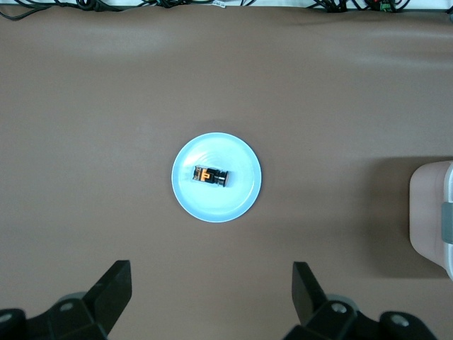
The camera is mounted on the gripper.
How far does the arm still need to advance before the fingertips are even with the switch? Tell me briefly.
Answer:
About 38.5 cm along the axis.
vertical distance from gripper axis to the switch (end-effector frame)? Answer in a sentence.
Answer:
Offset is 2.1 cm up.
